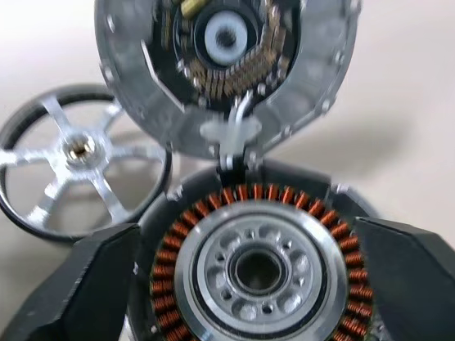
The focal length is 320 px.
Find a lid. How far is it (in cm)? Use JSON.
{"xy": [183, 61], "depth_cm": 12.2}
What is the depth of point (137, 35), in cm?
11.5
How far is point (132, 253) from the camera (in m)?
0.10
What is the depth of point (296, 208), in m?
0.13
